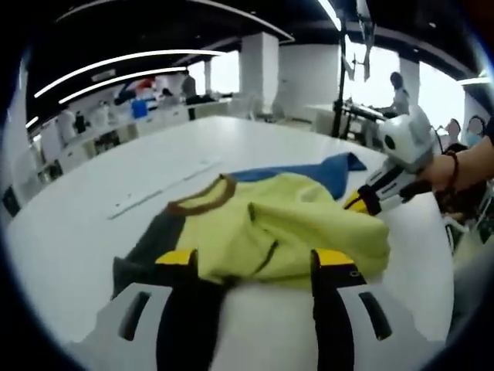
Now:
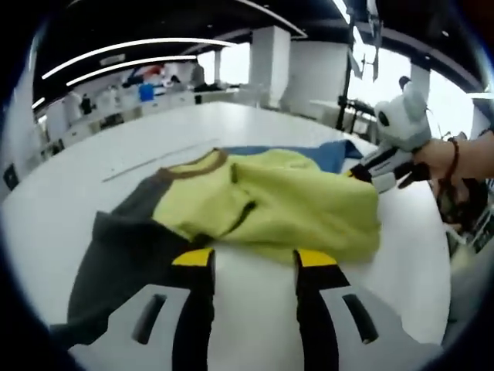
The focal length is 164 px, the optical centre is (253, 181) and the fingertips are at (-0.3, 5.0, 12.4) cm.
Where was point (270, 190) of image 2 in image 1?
[290, 229]
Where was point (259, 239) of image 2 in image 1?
[284, 275]
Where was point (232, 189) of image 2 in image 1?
[251, 229]
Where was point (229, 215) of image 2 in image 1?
[255, 257]
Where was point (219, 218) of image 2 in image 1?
[245, 260]
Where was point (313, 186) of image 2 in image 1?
[330, 224]
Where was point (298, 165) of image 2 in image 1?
[308, 194]
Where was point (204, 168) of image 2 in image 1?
[215, 201]
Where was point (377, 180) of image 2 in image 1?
[384, 203]
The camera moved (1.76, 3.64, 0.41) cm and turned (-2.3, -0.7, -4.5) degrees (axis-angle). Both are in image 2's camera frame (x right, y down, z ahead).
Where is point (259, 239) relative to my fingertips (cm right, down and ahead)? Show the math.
Same point in image 1: (284, 275)
Lens distortion: too large to triangulate
Depth by eye ~ 14.0 cm
Right of the camera ~ 0.6 cm
Down from the camera ~ 5.2 cm
From the fingertips = (right, down, depth) - fingertips = (0.6, 5.2, 14.0) - (-0.3, 5.0, 12.4) = (0.9, 0.2, 1.6) cm
Between the fingers? no
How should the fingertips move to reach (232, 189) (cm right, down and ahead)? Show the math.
Same point in image 1: (251, 229)
Lens distortion: small
Corrected for the turn = (251, 229) rotated by (2.3, 0.7, 4.5) degrees = (250, 222)
Disparity in y = 222 - 189 = 33 px
Pixels from centre = 222 - 181 = 41 px
Depth = (focal length * move down - pixels from centre * move ahead) / disparity = (164 * 3.64 - 41 * 0.41) / 33 = (596.96 - 16.81) / 33 = 580.15 / 33 = 17.6 cm
Right of the camera = (x - centre x) * depth / focal length = (232 - 253) * 17.6 / 164 = -2.3 cm
Down from the camera = (y - centre y) * depth / focal length = (189 - 181) * 17.6 / 164 = 0.9 cm
From the fingertips = (right, down, depth) - fingertips = (-2.3, 0.9, 17.6) - (-0.3, 5.0, 12.4) = (-2.0, -4.1, 5.2) cm
Between the fingers? no
